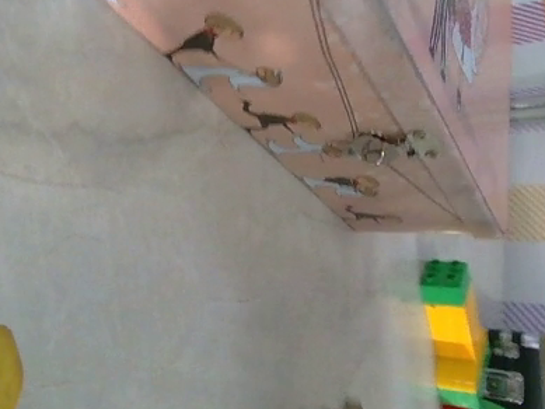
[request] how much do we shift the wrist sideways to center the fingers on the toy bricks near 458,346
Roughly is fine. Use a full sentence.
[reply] The arm's lateral step to align the jaws with the toy bricks near 458,346 is 14 centimetres to the right.
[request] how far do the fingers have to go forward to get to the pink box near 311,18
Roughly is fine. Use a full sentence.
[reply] Along the tool axis, the pink box near 311,18 sits beyond the tool tip by 10 centimetres.
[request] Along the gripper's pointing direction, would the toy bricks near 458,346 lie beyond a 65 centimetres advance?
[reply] no
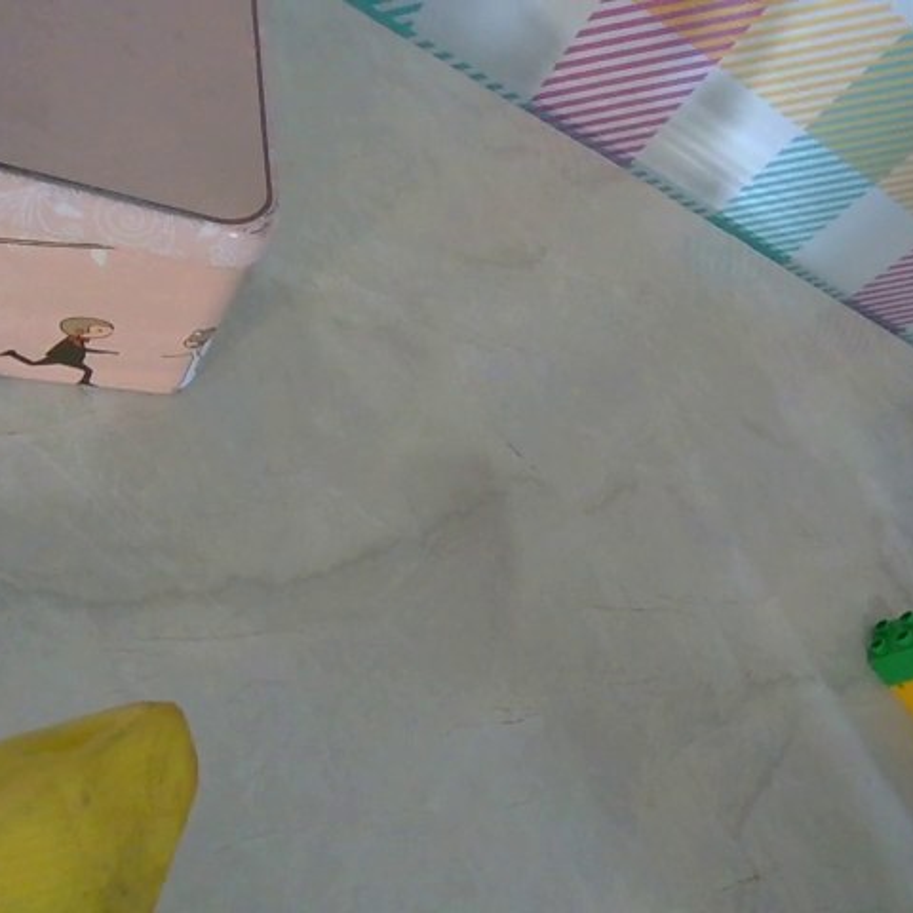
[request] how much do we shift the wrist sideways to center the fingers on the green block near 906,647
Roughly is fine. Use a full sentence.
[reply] The arm's lateral step to align the jaws with the green block near 906,647 is 19 centimetres to the right.
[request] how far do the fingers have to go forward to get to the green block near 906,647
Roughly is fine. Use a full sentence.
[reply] Along the tool axis, the green block near 906,647 sits beyond the tool tip by 25 centimetres.
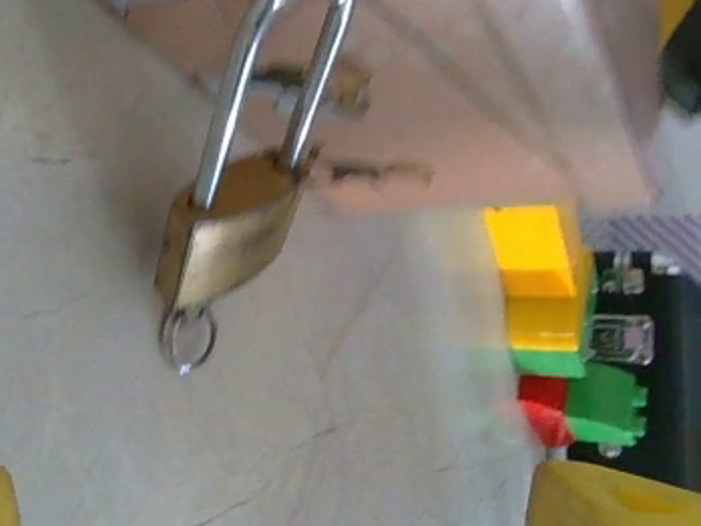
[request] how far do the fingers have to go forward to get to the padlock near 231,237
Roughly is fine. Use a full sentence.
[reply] Along the tool axis, the padlock near 231,237 sits beyond the tool tip by 6 centimetres.
